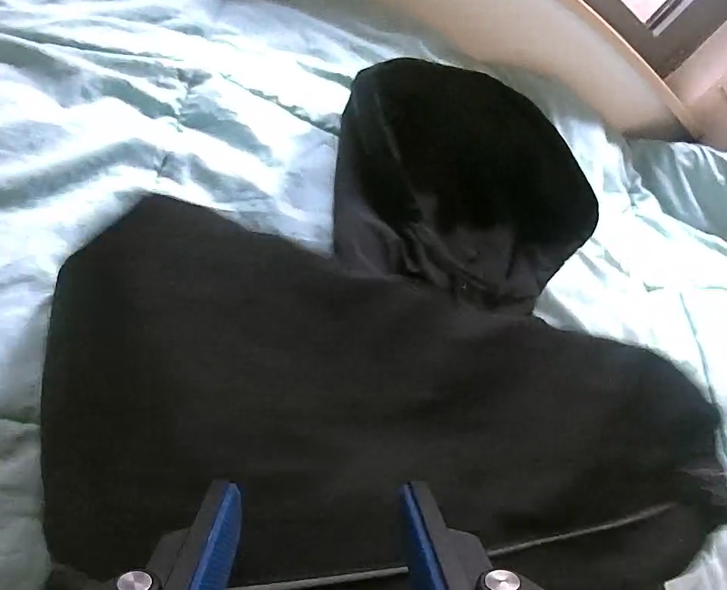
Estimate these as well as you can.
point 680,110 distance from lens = 74.0 centimetres.
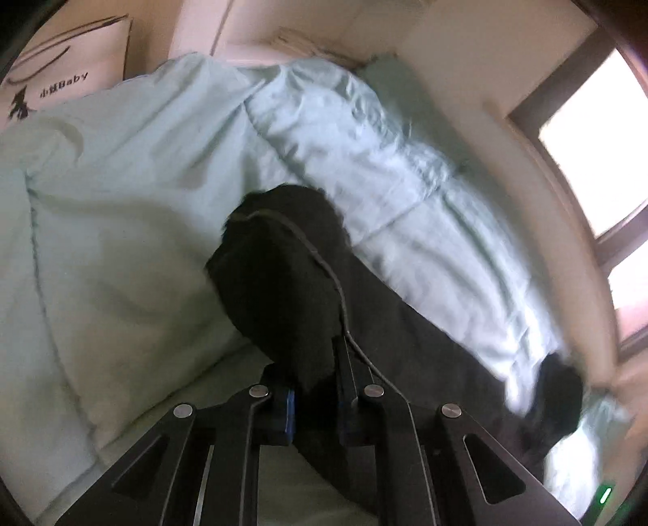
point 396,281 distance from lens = 25.8 centimetres.
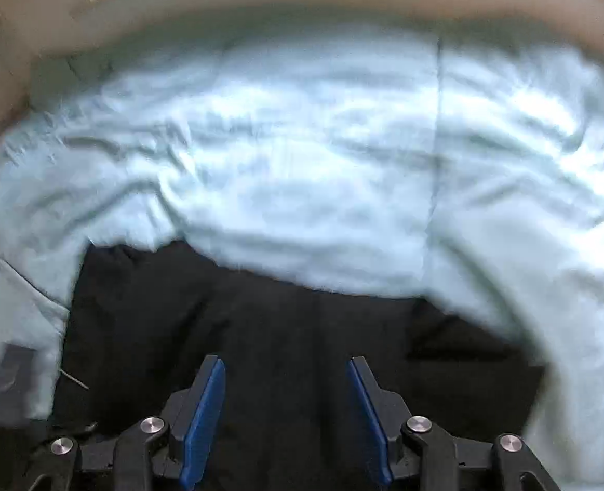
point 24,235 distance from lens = 40.5 centimetres.
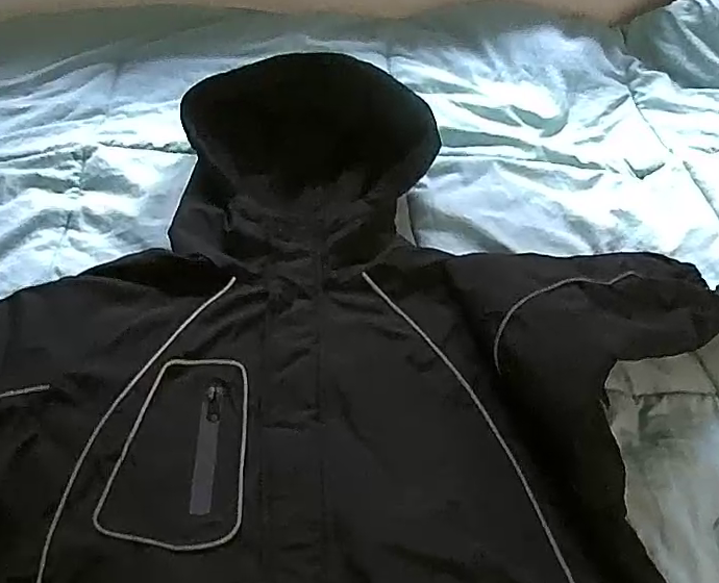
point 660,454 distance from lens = 47.7 centimetres.
